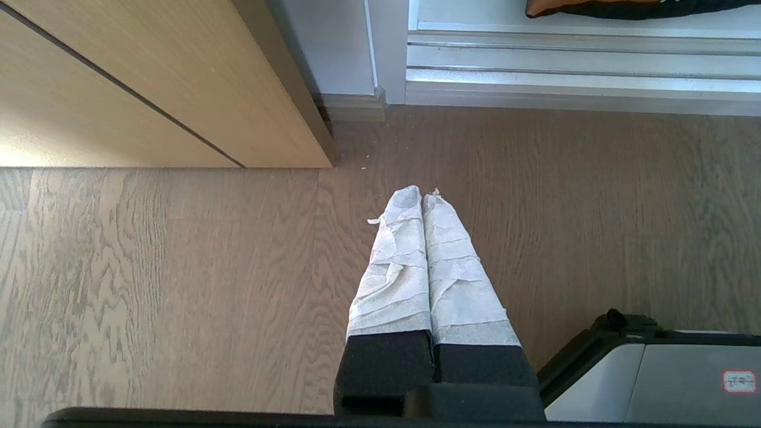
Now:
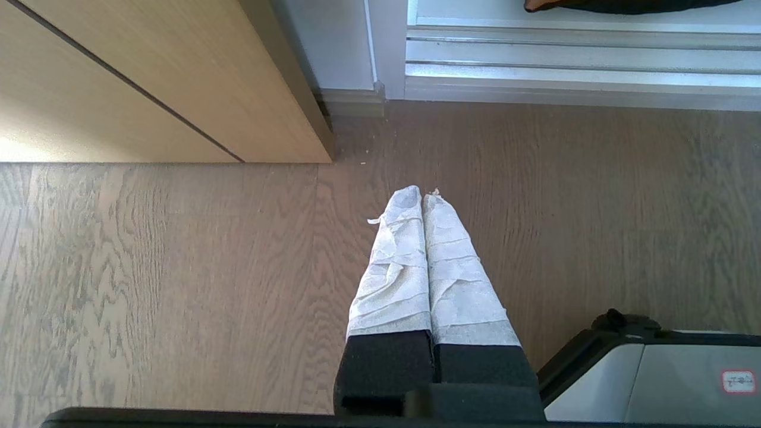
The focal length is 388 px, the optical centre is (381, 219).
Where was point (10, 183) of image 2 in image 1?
[10, 188]
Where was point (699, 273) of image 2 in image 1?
[700, 279]
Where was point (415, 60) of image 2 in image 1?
[416, 66]
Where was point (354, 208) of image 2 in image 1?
[354, 213]
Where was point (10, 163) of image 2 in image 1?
[10, 167]
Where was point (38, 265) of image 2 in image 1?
[38, 270]
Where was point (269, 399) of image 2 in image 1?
[269, 405]
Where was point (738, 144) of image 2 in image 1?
[739, 149]
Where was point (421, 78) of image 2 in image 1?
[422, 83]
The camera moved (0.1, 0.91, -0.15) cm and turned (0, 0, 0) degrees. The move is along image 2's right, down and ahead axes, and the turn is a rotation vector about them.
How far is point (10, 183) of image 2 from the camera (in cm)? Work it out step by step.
In image 1: (10, 188)
Lens distortion: small
Corrected for the turn = (10, 188) rotated by (0, 0, 0) degrees = (10, 188)
Shift in y = 188 - 183 = 5 px, too small to triangulate
Estimated depth: about 67.5 cm
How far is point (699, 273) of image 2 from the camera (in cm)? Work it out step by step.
In image 1: (700, 279)
Lens distortion: small
Corrected for the turn = (700, 279) rotated by (0, 0, 0) degrees = (700, 279)
Shift in y = 279 - 273 = 6 px, too small to triangulate
Estimated depth: about 64.0 cm
